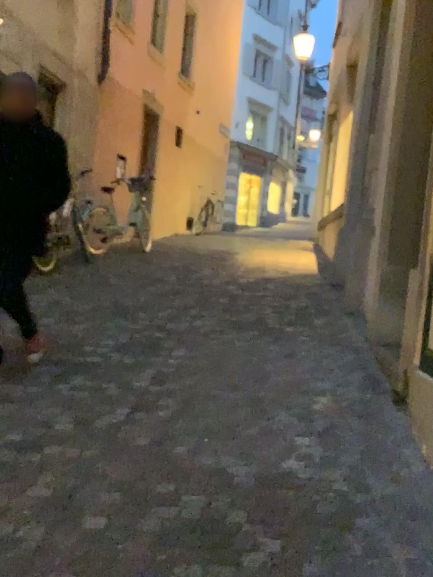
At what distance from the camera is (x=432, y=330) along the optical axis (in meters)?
3.40

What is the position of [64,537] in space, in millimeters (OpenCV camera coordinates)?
(-512, 843, 2646)

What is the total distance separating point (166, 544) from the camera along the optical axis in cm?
262

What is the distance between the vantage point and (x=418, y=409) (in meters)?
3.64

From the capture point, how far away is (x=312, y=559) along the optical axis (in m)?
2.54

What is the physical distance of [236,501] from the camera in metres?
2.96

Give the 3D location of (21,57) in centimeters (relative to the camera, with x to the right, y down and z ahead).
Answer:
(-108, -129, 434)

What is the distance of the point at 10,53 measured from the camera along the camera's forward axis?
424 centimetres

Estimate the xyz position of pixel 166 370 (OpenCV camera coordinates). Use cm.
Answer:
(-30, 49, 467)

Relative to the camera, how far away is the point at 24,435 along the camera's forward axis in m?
3.54

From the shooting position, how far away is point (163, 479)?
3157mm

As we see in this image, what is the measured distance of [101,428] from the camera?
3.70 meters
